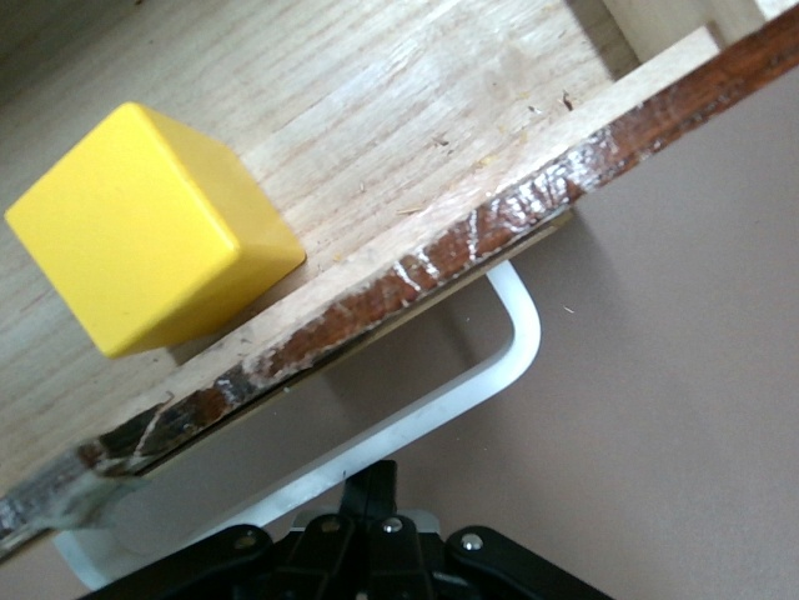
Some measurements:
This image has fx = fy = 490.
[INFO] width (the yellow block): 7 cm
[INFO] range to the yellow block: 12 cm
